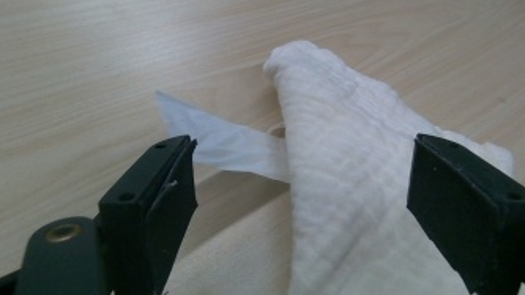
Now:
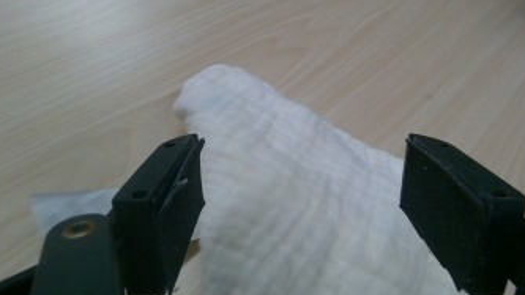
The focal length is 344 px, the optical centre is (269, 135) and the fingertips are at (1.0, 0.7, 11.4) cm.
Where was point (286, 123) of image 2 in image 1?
[366, 92]
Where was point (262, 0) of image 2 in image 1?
[337, 4]
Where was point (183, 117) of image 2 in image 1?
[272, 75]
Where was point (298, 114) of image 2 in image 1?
[378, 88]
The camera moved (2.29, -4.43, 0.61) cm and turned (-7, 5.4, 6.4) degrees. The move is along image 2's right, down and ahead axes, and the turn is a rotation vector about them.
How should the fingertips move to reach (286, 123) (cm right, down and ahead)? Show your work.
Match in image 1: (366, 92)
Lens distortion: small
Without the rotation = (366, 92) rotated by (7, -5.4, -6.4) degrees = (326, 41)
Parallax in y = 41 - 123 = -82 px
Pixels from centre = 41 - 135 = -94 px
Depth = (focal length * move down - pixels from centre * move ahead) / parallax = (344 * (-4.43) - (-94) * 0.61) / (-82) = (-1523.92 - (-57.34)) / (-82) = -1466.58 / (-82) = 17.9 cm
Right of the camera = (x - centre x) * depth / focal length = (286 - 269) * 17.9 / 344 = 0.9 cm
Down from the camera = (y - centre y) * depth / focal length = (123 - 135) * 17.9 / 344 = -0.6 cm
From the fingertips = (right, down, depth) - fingertips = (0.9, -0.6, 17.9) - (1.0, 0.7, 11.4) = (-0.1, -1.3, 6.5) cm
If I closed now, would that point be between the fingertips? no
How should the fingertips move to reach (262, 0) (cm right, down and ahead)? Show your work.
Match in image 1: (337, 4)
Lens distortion: small
Without the rotation = (337, 4) rotated by (7, -5.4, -6.4) degrees = (289, -50)
Parallax in y = -50 - 0 = -50 px
Pixels from centre = -50 - 135 = -185 px
Depth = (focal length * move down - pixels from centre * move ahead) / parallax = (344 * (-4.43) - (-185) * 0.61) / (-50) = (-1523.92 - (-112.85)) / (-50) = -1411.07 / (-50) = 28.2 cm
Right of the camera = (x - centre x) * depth / focal length = (262 - 269) * 28.2 / 344 = -0.6 cm
Down from the camera = (y - centre y) * depth / focal length = (0 - 135) * 28.2 / 344 = -11.1 cm
From the fingertips = (right, down, depth) - fingertips = (-0.6, -11.1, 28.2) - (1.0, 0.7, 11.4) = (-1.6, -11.8, 16.8) cm
If I closed now, would that point be between the fingertips? no
